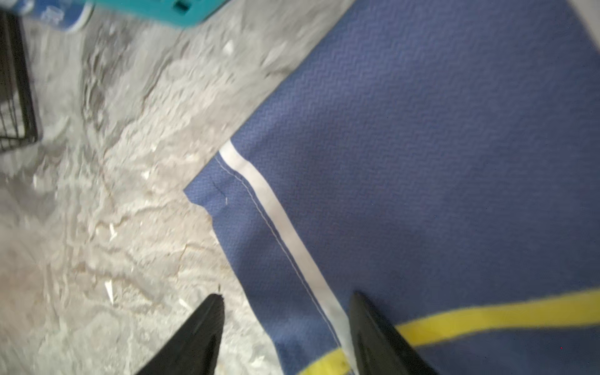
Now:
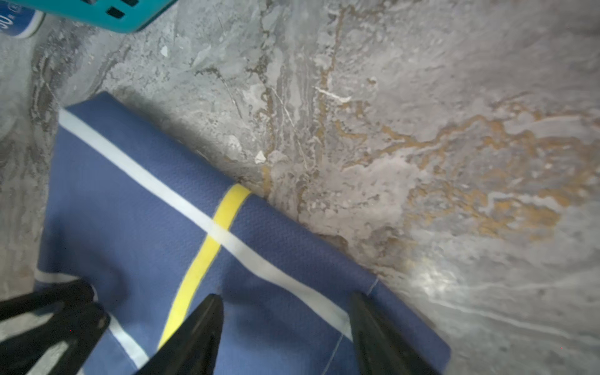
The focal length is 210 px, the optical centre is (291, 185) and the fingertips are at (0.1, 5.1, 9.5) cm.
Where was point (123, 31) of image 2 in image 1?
[184, 24]
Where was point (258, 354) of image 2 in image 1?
out of view
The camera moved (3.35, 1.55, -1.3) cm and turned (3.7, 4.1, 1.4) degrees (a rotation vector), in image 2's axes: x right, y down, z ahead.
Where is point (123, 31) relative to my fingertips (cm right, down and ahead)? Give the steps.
Same point in image 1: (184, 24)
Lens distortion: small
Corrected for the turn = (184, 24) rotated by (-3.7, -4.1, -1.4) degrees = (166, 42)
Shift in x = 166 - 123 = 43 px
Pixels from centre = 166 - 291 = -125 px
Depth = (focal length * move right - pixels from centre * move ahead) / shift = (210 * 3.35 - (-125) * (-1.3)) / 43 = (703.5 - 162.5) / 43 = 541 / 43 = 12.6 cm
Right of the camera ~ -10.1 cm
Down from the camera ~ -8.7 cm
From the fingertips = (right, down, depth) - fingertips = (-10.1, -8.7, 12.6) - (0.1, 5.1, 9.5) = (-10.2, -13.8, 3.1) cm
Between the fingers? no
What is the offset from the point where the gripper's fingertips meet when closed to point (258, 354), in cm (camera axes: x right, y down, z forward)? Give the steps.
Same point in image 1: out of view, so can't triangulate
Depth by eye ~ 10.8 cm
Right of the camera ~ -1.7 cm
Down from the camera ~ 8.1 cm
From the fingertips = (right, down, depth) - fingertips = (-1.7, 8.1, 10.8) - (0.1, 5.1, 9.5) = (-1.8, 3.0, 1.3) cm
Between the fingers? no
